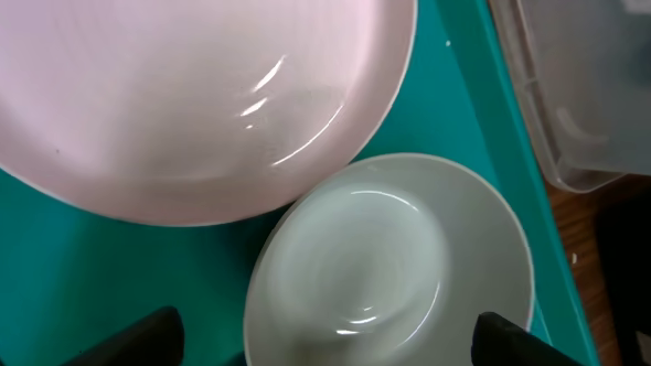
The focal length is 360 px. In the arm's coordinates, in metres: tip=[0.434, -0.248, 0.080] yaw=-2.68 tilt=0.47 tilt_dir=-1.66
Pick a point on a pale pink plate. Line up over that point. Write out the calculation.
Pale pink plate: at (172, 110)
Going straight down, the gripper lands at: (288, 262)
Offset right in the picture: about -0.049 m
Offset up in the picture: about 0.068 m
Picture right, in the arm's axes = (cos(yaw), sin(yaw)) = (cos(-2.68), sin(-2.68)) = (-0.895, -0.445)
Picture up, in the arm's axes = (-sin(yaw), cos(yaw)) = (0.445, -0.895)
Move = offset right * picture right + offset up * picture up = -0.049 * (-0.895, -0.445) + 0.068 * (0.445, -0.895) = (0.074, -0.039) m
Target = tip + move = (0.434, -0.248) + (0.074, -0.039) = (0.508, -0.287) m
Length of the move = sqrt(0.074^2 + (-0.039)^2) = 0.084 m
Lined up already (within 0.02 m)? 0.084 >= 0.02, so no
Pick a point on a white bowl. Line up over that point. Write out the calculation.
White bowl: at (396, 255)
Going straight down, the gripper lands at: (288, 262)
Offset right in the picture: about 0.054 m
Offset up in the picture: about 0.001 m
Picture right, in the arm's axes = (cos(yaw), sin(yaw)) = (cos(-2.68), sin(-2.68)) = (-0.895, -0.445)
Picture up, in the arm's axes = (-sin(yaw), cos(yaw)) = (0.445, -0.895)
Move = offset right * picture right + offset up * picture up = 0.054 * (-0.895, -0.445) + 0.001 * (0.445, -0.895) = (-0.048, -0.025) m
Target = tip + move = (0.434, -0.248) + (-0.048, -0.025) = (0.386, -0.273) m
Length of the move = sqrt((-0.048)^2 + (-0.025)^2) = 0.054 m
Lined up already (within 0.02 m)? 0.054 >= 0.02, so no
